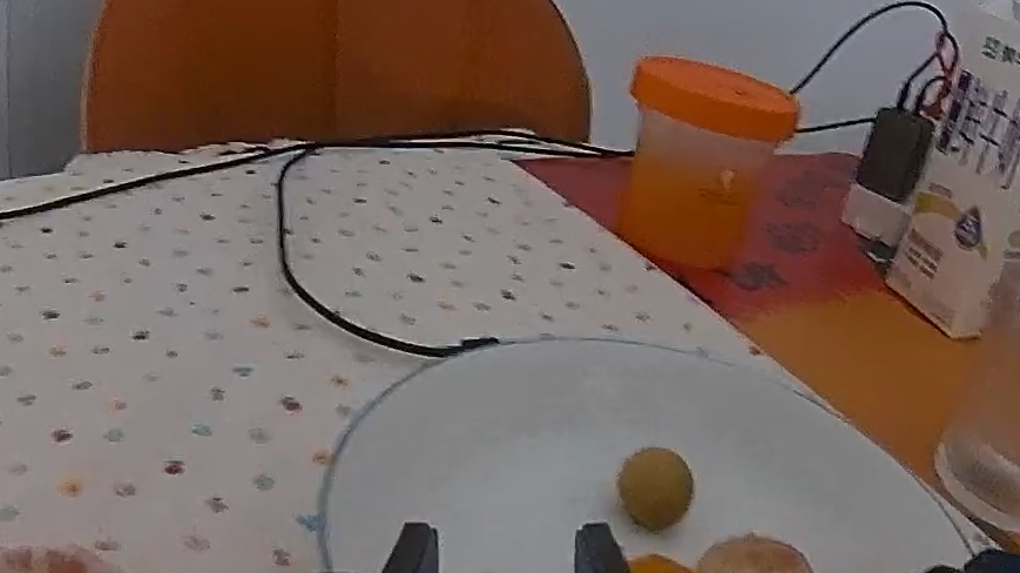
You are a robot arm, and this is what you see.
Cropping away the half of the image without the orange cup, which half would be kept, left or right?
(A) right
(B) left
A
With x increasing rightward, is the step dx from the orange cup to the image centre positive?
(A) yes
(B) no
B
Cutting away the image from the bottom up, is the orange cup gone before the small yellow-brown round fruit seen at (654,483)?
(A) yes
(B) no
B
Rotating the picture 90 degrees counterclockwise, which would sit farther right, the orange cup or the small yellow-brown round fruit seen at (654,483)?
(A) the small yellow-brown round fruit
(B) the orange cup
A
